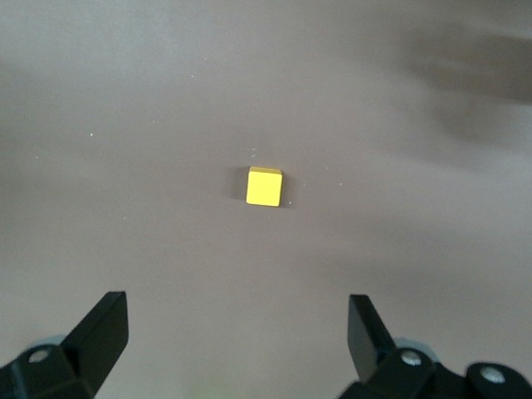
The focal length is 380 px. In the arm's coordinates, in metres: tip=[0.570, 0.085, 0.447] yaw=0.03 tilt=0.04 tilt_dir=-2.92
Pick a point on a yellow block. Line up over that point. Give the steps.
Yellow block: at (265, 179)
Spot straight below the gripper: (268, 170)
Gap right in the picture ≈ -0.004 m
Gap up in the picture ≈ -0.011 m
Picture right, in the arm's axes = (cos(yaw), sin(yaw)) = (cos(0.03), sin(0.03)) = (1.000, 0.030)
Picture up, in the arm's axes = (-sin(yaw), cos(yaw)) = (-0.030, 1.000)
Move = gap right × picture right + gap up × picture up = -0.004 × (1.000, 0.030) + (-0.011) × (-0.030, 1.000) = (-0.004, -0.011) m
New position = tip + move = (0.570, 0.085) + (-0.004, -0.011) = (0.566, 0.074) m
Distance to move = √((-0.004)² + (-0.011)²) = 0.012 m
Lined up already (within 0.02 m)? 0.012 < 0.02, so yes
